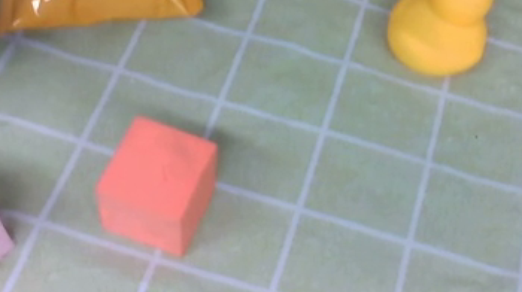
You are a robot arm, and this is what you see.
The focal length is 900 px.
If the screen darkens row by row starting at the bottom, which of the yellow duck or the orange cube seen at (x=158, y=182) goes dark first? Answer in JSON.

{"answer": "the orange cube"}

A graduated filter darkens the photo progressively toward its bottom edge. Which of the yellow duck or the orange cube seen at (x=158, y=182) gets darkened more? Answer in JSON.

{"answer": "the orange cube"}

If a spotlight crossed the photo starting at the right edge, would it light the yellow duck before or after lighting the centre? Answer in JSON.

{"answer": "before"}

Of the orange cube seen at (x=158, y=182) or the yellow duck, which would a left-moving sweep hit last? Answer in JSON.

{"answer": "the orange cube"}

